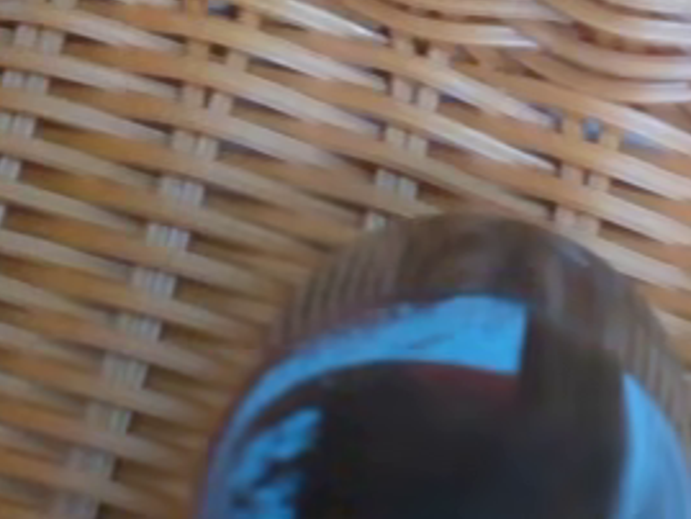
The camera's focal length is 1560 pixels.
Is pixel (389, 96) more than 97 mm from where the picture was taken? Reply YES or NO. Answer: YES
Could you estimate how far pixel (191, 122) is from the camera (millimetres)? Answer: Close to 193 mm.
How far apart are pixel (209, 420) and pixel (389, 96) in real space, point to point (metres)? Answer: The distance is about 0.045 m.
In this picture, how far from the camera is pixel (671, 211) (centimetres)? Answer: Estimated at 18.6 cm.
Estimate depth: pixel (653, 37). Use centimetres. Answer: It's 17.4 cm away.
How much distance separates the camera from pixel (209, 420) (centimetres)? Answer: Roughly 18.7 cm from the viewpoint.
